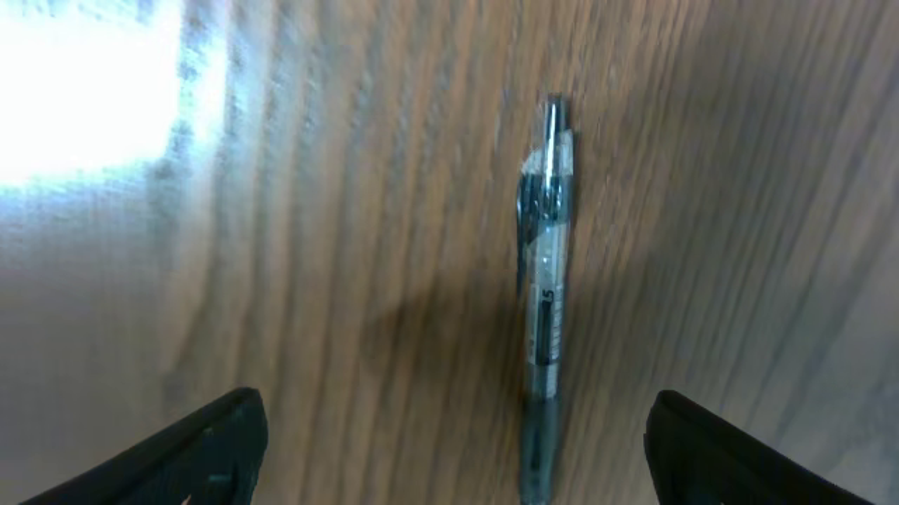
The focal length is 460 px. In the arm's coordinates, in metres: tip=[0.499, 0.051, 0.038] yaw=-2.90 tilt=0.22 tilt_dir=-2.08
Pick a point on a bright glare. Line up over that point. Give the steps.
Bright glare: at (89, 69)
Where the gripper would land: (427, 320)
Offset right in the image ≈ -0.082 m
Offset up in the image ≈ 0.070 m
Image right, in the arm's axes = (cos(yaw), sin(yaw)) = (cos(-2.90), sin(-2.90)) = (-0.971, -0.239)
Image up, in the arm's axes = (-sin(yaw), cos(yaw)) = (0.239, -0.971)
Move = offset right * image right + offset up * image up = -0.082 * (-0.971, -0.239) + 0.070 * (0.239, -0.971) = (0.096, -0.048) m
Target = tip + move = (0.499, 0.051) + (0.096, -0.048) = (0.595, 0.003) m
Distance to move = sqrt(0.096^2 + (-0.048)^2) = 0.107 m
Already lined up (within 0.02 m)? 0.107 >= 0.02, so no
